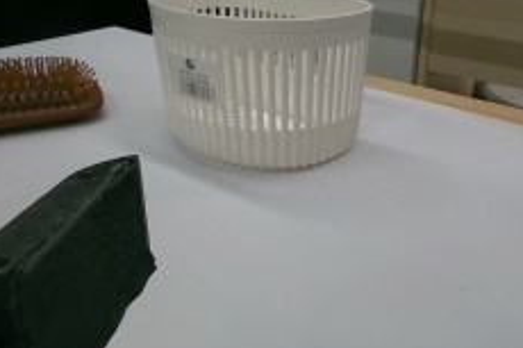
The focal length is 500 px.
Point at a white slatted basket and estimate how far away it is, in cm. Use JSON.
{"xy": [262, 78], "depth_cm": 29.8}
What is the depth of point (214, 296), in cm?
22.2
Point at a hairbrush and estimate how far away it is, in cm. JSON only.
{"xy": [1, 96], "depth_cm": 38.0}
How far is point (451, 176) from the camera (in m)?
0.330
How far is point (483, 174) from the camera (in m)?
0.333
